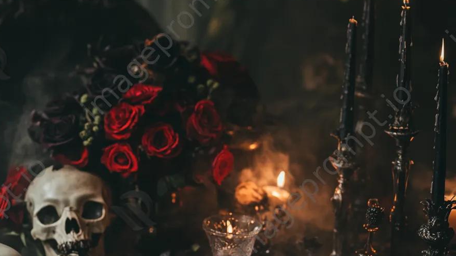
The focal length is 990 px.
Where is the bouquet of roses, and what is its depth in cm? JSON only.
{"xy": [147, 113], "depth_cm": 148.0}
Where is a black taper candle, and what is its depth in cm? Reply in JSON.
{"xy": [440, 134], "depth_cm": 125.5}
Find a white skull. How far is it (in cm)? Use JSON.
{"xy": [68, 214], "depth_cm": 144.9}
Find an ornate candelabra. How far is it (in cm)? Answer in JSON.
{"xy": [341, 197], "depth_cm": 143.1}
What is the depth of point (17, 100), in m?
1.714
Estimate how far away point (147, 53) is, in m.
1.548
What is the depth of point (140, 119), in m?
1.468
